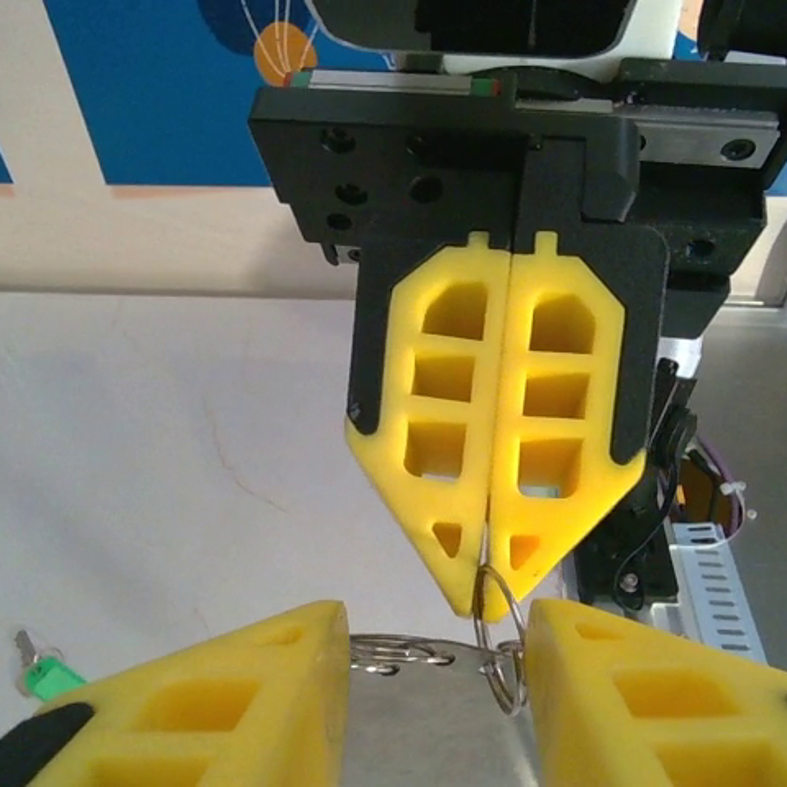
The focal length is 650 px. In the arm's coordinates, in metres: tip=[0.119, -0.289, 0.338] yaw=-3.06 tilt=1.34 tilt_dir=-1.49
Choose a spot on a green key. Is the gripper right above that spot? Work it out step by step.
Green key: pixel (48, 674)
Where the gripper would land: below the image
Error right in the image ≈ -0.265 m
Error up in the image ≈ 0.157 m
Image right, in the arm's axes = (cos(yaw), sin(yaw)) = (cos(-3.06), sin(-3.06)) = (-0.997, -0.082)
Image up, in the arm's axes = (-sin(yaw), cos(yaw)) = (0.082, -0.997)
Move = error right · image right + error up · image up = -0.265 · (-0.997, -0.082) + 0.157 · (0.082, -0.997) = (0.277, -0.135) m
Target = tip + move = (0.119, -0.289) + (0.277, -0.135) = (0.396, -0.424) m
Length of the move = √(0.277² + (-0.135)²) = 0.308 m
Lined up (within 0.02 m)? 0.308 ≥ 0.02, so no
